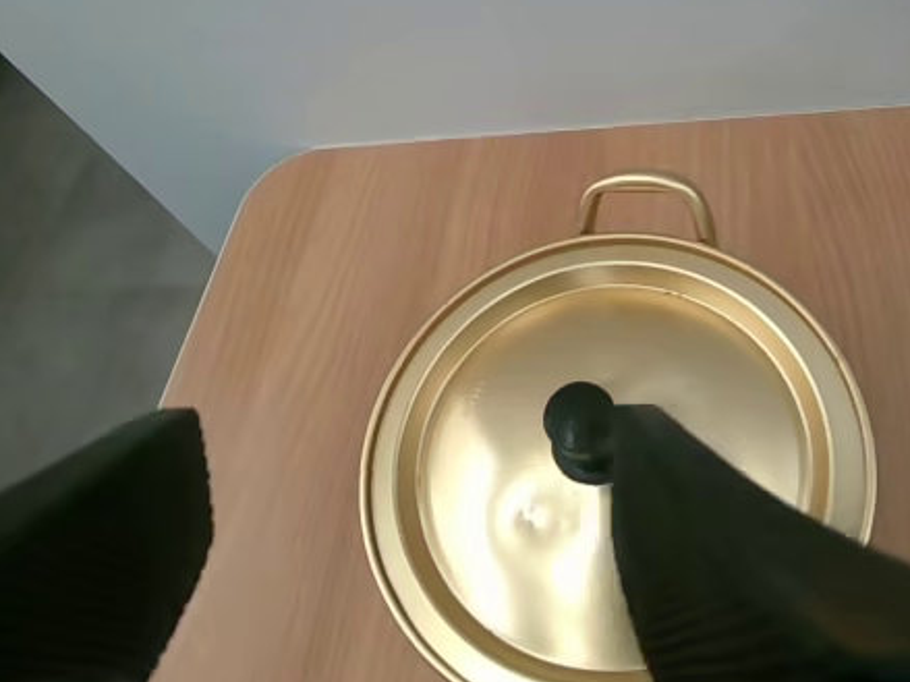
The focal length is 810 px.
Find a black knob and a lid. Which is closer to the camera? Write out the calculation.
Black knob: pixel (579, 409), depth ≈ 24.7 cm
Lid: pixel (488, 471), depth ≈ 27.7 cm
Depths: 24.7 < 27.7
Closer to the camera: black knob
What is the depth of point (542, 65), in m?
0.422
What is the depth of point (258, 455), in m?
0.394
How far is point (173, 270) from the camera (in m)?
1.567
